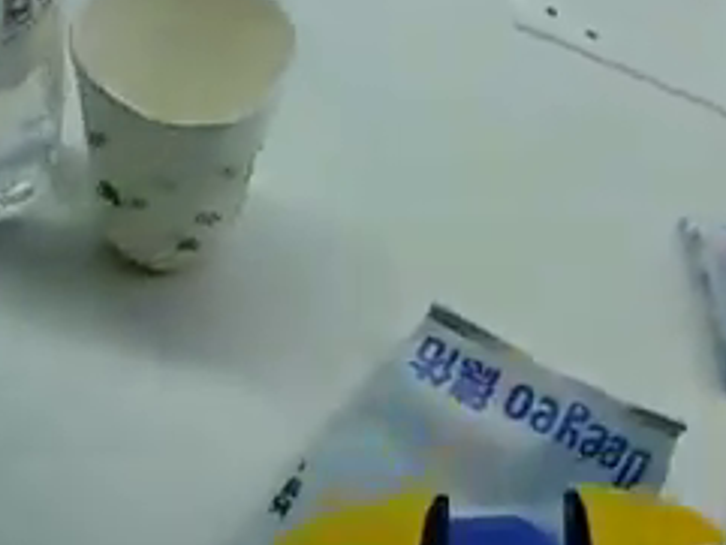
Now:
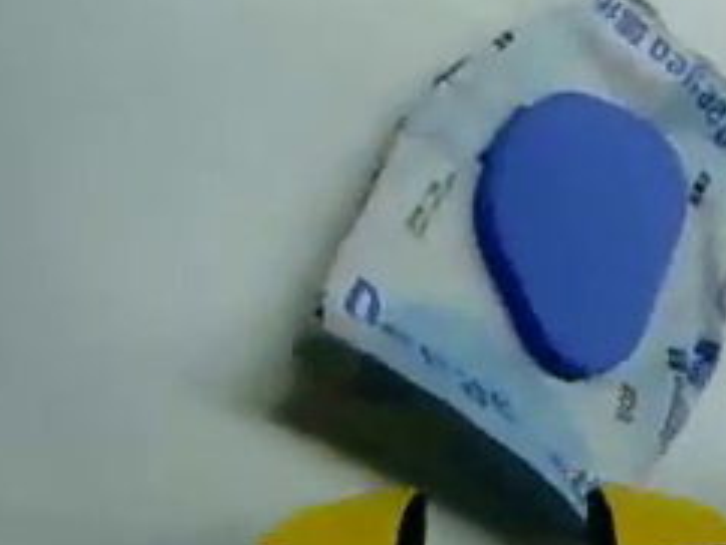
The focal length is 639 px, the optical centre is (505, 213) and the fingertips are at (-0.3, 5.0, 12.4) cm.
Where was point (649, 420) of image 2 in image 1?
out of view
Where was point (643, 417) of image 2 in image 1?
out of view
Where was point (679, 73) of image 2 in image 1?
[549, 426]
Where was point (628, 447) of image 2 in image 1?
out of view
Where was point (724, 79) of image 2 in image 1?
[618, 405]
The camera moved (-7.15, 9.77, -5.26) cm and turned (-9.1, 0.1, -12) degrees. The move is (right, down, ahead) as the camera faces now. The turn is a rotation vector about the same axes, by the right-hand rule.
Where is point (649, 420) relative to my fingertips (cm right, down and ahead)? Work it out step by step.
Match in image 1: out of view, so can't triangulate
Estimated depth ≈ 18.5 cm
Right of the camera ≈ 4.4 cm
Down from the camera ≈ 6.3 cm
From the fingertips = (right, down, depth) − fingertips = (4.4, 6.3, 18.5) − (-0.3, 5.0, 12.4) = (4.7, 1.3, 6.1) cm
If I closed now, would that point be between the fingertips? no
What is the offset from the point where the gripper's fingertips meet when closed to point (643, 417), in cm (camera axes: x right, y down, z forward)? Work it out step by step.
Match in image 1: out of view, so can't triangulate
Estimated depth ≈ 18.4 cm
Right of the camera ≈ 4.2 cm
Down from the camera ≈ 6.2 cm
From the fingertips = (right, down, depth) − fingertips = (4.2, 6.2, 18.4) − (-0.3, 5.0, 12.4) = (4.5, 1.2, 6.0) cm
If I closed now, would that point be between the fingertips? no
